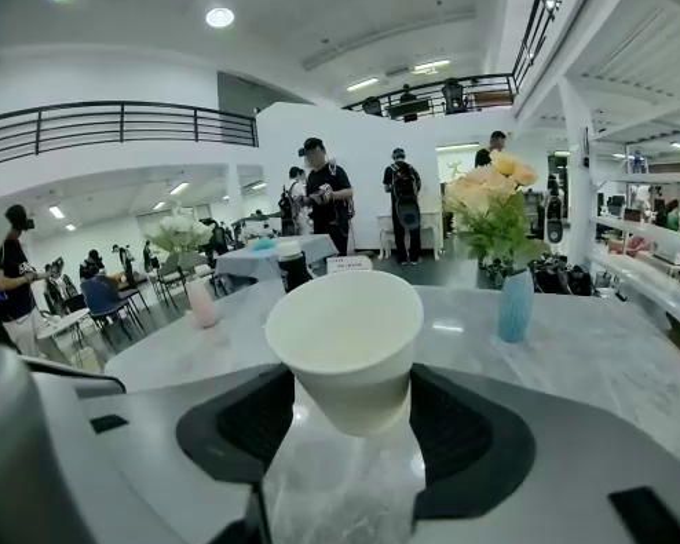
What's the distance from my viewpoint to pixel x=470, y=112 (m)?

3.23 m

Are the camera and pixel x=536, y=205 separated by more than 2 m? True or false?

true

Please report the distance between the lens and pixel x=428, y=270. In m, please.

2.65 m

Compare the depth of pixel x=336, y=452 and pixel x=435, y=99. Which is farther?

pixel x=435, y=99

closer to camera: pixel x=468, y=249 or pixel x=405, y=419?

pixel x=405, y=419

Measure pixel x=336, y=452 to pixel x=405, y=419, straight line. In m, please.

0.09 m

